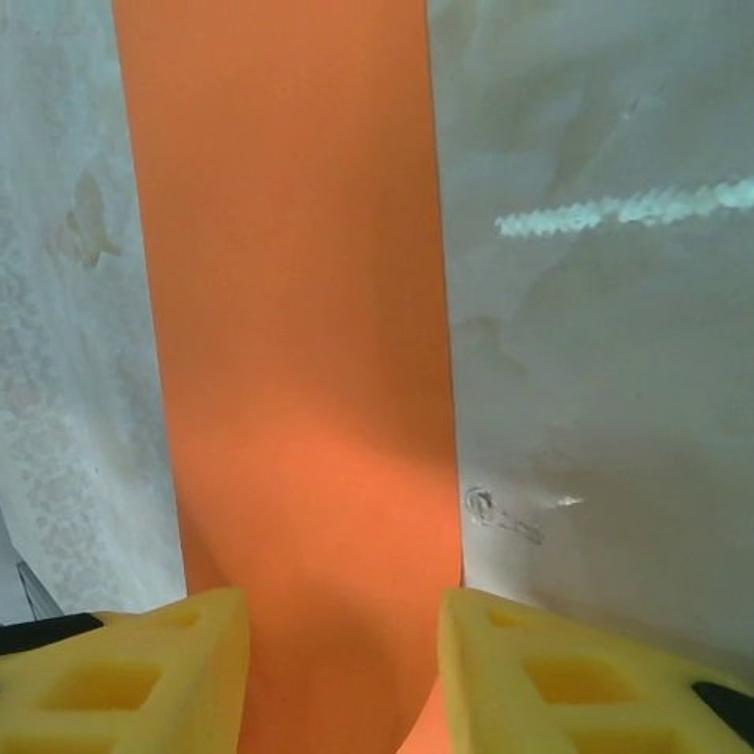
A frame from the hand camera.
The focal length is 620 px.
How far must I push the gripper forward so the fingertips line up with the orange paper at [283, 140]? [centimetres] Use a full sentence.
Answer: The along-axis distance from the fingertips to the orange paper at [283, 140] works out to 4.8 centimetres.
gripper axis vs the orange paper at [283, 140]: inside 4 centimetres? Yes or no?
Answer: no
